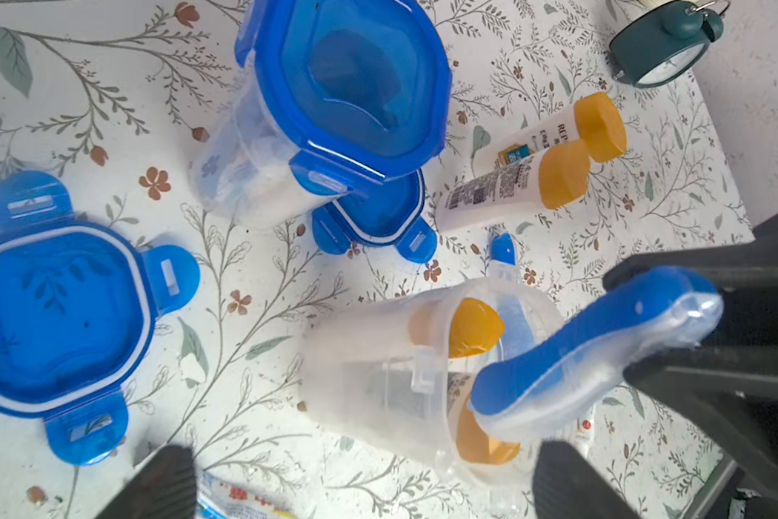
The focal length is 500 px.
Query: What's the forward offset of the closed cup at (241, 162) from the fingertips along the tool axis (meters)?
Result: 0.142 m
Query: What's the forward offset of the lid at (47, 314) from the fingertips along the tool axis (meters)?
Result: 0.123 m
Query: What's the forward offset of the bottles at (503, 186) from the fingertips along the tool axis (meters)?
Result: 0.228 m
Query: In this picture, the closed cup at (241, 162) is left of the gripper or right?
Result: left
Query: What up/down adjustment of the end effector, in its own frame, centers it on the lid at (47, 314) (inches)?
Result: 2.7 in down
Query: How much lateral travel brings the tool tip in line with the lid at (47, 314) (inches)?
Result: 6.2 in to the left
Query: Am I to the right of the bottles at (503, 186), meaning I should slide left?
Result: no
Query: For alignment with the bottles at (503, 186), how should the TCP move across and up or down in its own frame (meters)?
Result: 0.082 m to the right, 0.058 m down
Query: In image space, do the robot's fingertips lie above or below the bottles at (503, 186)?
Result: below
